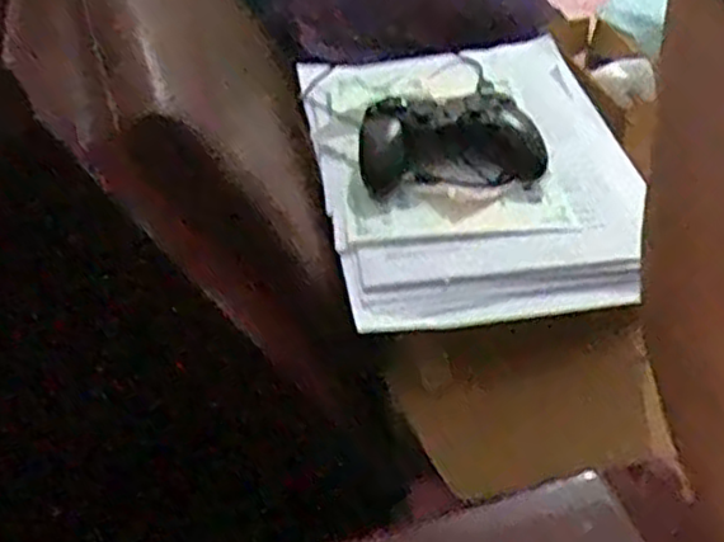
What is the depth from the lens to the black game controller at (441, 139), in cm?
72.8
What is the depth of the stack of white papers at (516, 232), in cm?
75.5
